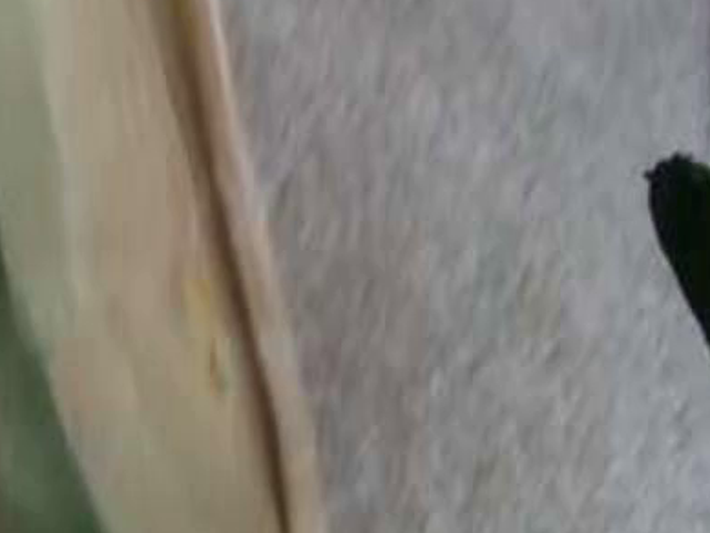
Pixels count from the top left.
(1) which is nearer, the spot at pixel <395, 298> or the spot at pixel <597, 115>
Tell me briefly.
Solution: The spot at pixel <395, 298>, it seems.
(2) please estimate depth for the spot at pixel <411, 148>
Tell me briefly.
Solution: Somewhere near 200 mm.
(3) the depth at the spot at pixel <460, 183>? Tell me briefly.
Solution: Depth: 207 mm.
(4) How far is it from the spot at pixel <395, 298> over to the spot at pixel <597, 115>? Tell me briefly.
Solution: My estimate is 78 mm.
(5) Checking: how far is the spot at pixel <687, 181> from my camera right now? Tell me briefly.
Solution: Looks like 125 mm.
(6) Can you measure the spot at pixel <687, 181> to the spot at pixel <460, 183>? Tell me briefly.
Solution: Approximately 84 mm.
(7) Guess how far the spot at pixel <626, 397> is from the lens. Tell me briefly.
Solution: It's 227 mm away.
(8) If I'm looking through this camera, how far away is the spot at pixel <415, 31>? Tell me briefly.
Solution: I'd estimate 206 mm.
